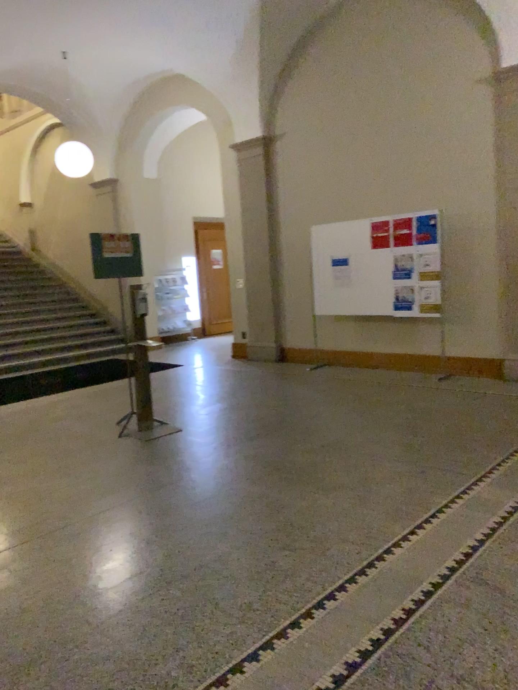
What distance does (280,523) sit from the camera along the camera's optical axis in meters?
3.15

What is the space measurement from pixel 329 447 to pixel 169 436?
140 centimetres

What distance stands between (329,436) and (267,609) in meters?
2.38

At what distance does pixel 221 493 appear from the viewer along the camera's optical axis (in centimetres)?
363

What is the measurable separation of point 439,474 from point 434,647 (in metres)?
1.69

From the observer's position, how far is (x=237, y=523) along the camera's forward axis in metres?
3.19

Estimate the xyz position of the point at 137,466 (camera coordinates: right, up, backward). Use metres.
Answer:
(-0.89, -0.95, -4.24)

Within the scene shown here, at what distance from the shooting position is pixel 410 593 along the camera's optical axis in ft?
7.89

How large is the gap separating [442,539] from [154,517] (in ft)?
5.21

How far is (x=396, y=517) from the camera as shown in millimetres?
3107

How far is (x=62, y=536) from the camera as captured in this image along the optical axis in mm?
3158

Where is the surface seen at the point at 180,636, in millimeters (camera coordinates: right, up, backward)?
(-297, -1151, -2217)

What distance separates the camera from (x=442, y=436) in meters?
4.39

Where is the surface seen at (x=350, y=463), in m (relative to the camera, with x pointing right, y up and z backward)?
(0.65, -0.88, -4.01)

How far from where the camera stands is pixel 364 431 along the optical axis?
4.73 meters

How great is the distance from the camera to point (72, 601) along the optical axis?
2516mm

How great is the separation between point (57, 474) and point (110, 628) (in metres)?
2.07
